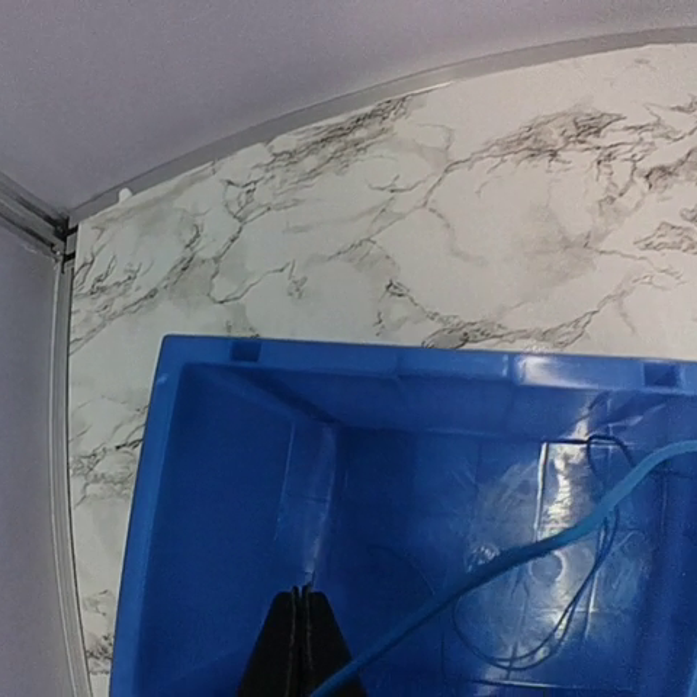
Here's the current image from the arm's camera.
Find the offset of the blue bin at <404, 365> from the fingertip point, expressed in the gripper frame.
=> Head 0.032 m right, 0.024 m up and 0.071 m forward.
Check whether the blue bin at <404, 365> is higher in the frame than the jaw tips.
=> Yes.
